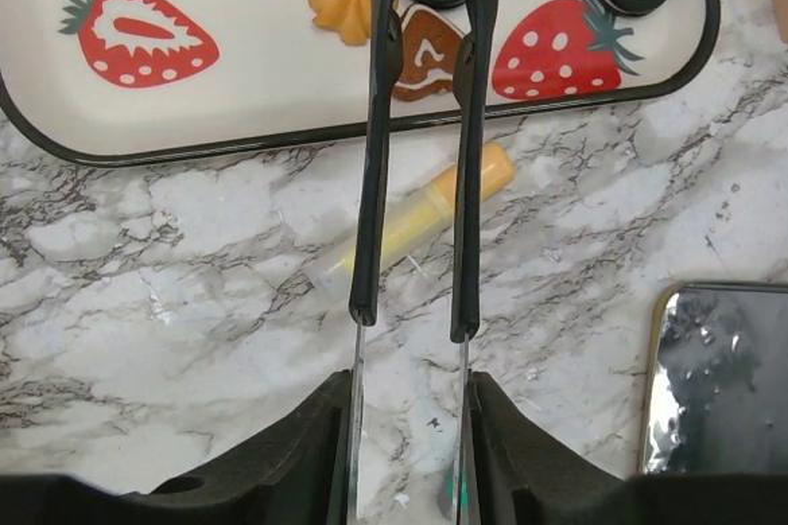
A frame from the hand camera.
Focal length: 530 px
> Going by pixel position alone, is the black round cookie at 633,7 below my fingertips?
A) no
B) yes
A)
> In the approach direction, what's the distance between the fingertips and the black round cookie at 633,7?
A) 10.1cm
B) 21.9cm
B)
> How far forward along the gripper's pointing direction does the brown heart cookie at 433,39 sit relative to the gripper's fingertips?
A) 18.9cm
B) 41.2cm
A)
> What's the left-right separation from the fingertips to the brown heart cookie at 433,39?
0.6cm right
